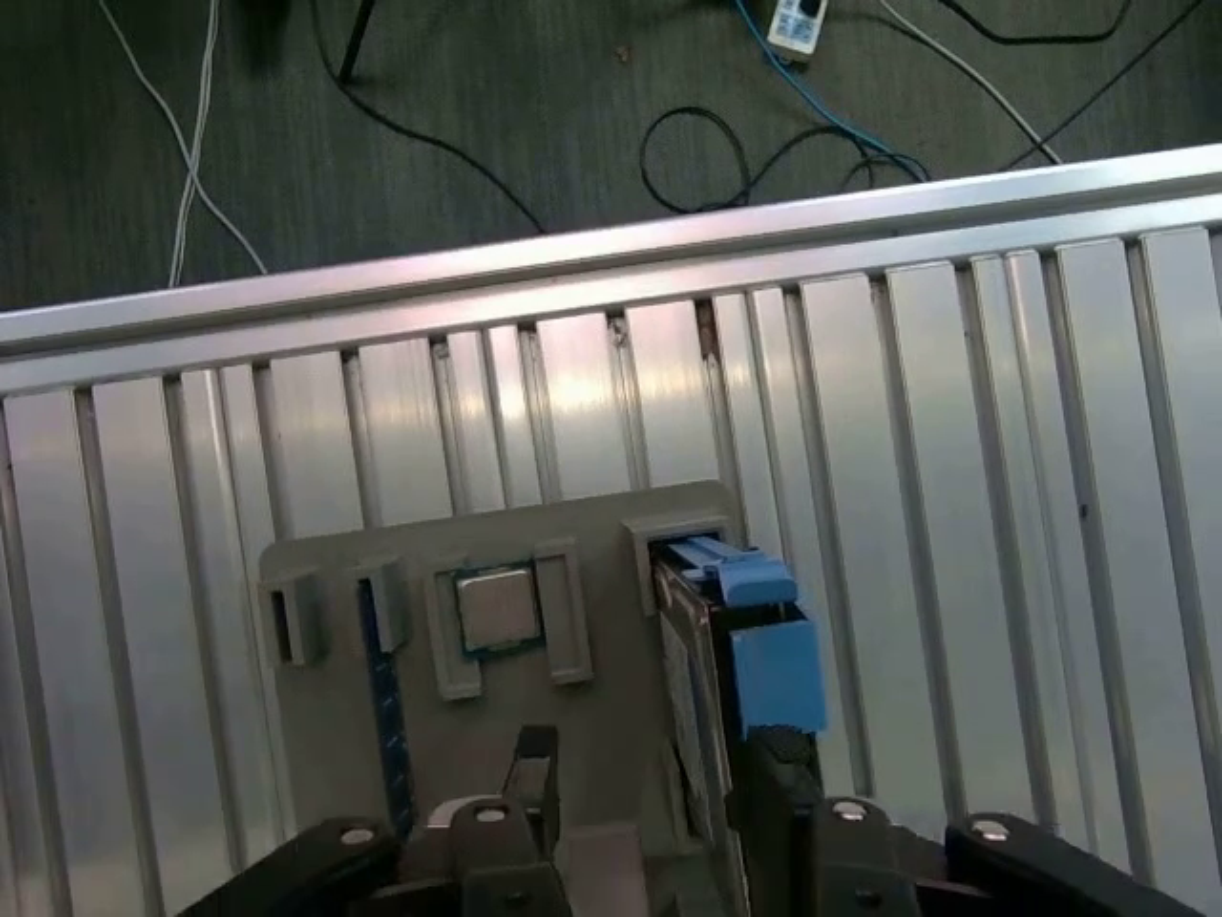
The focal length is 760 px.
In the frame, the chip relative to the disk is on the left.
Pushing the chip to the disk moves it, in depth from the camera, closer
